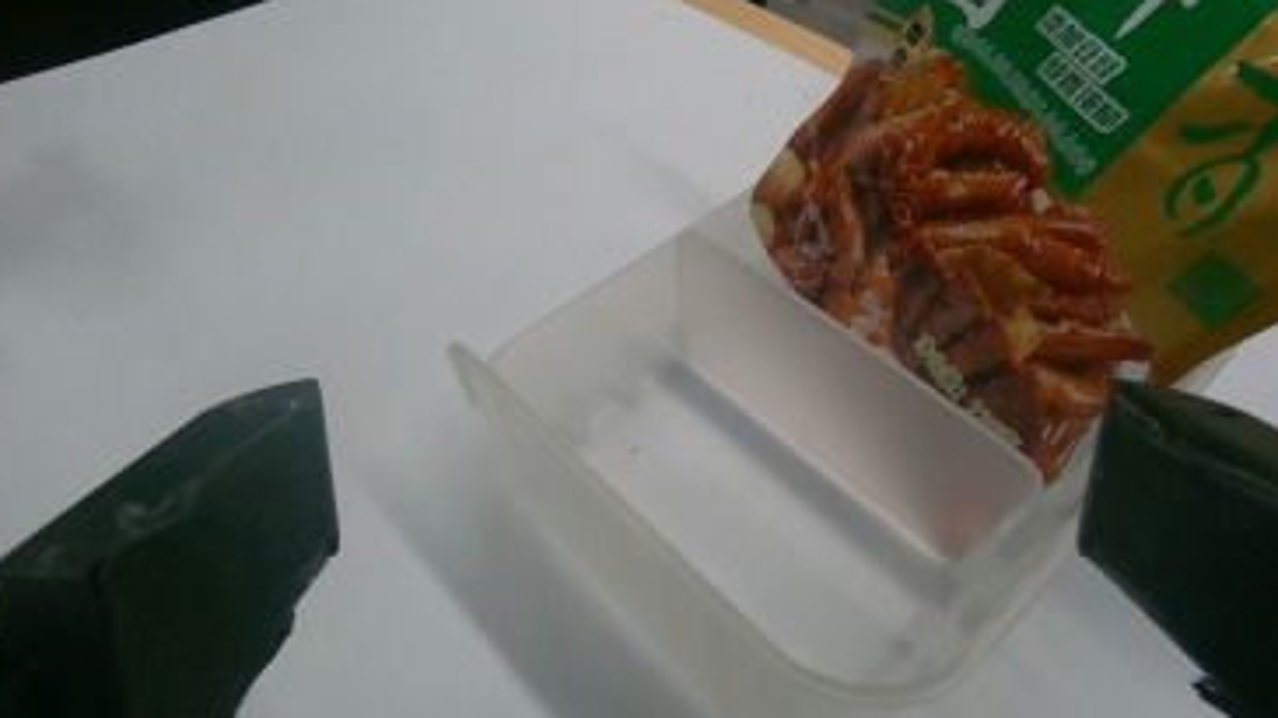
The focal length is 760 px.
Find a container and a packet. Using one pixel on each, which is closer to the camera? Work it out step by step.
Container: at (814, 530), depth ~ 24.4 cm
Packet: at (1069, 194), depth ~ 19.1 cm
Comparison: 19.1 < 24.4
Answer: packet
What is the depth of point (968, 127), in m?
0.214
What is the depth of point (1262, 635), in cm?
6.6
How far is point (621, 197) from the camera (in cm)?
35.5
